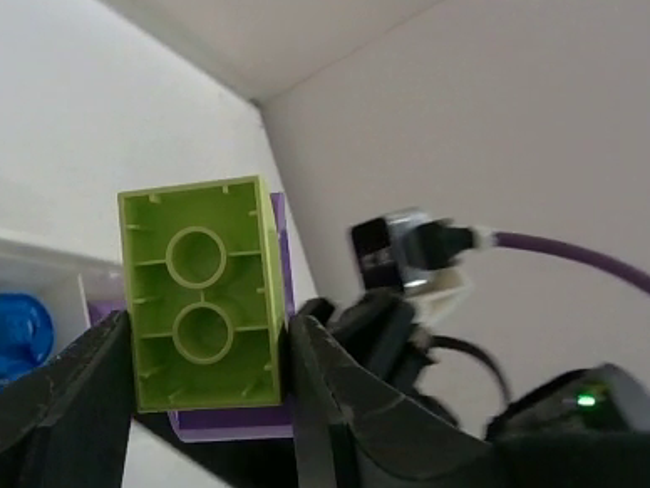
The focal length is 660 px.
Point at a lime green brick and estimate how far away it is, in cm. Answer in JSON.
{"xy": [205, 297], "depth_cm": 13.8}
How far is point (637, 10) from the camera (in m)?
0.759
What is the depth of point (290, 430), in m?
0.161
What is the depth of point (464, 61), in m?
0.856
